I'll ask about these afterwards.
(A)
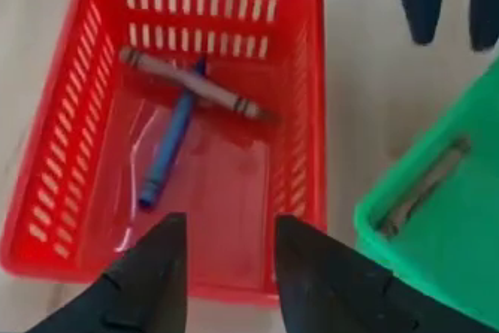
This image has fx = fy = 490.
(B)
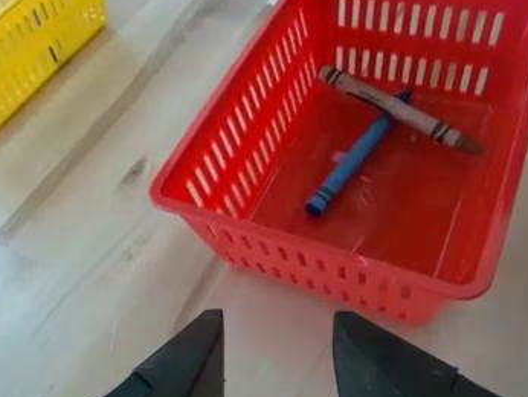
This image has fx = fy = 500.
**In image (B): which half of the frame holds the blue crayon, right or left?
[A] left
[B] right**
[B]

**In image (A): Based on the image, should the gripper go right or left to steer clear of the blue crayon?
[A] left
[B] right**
[B]

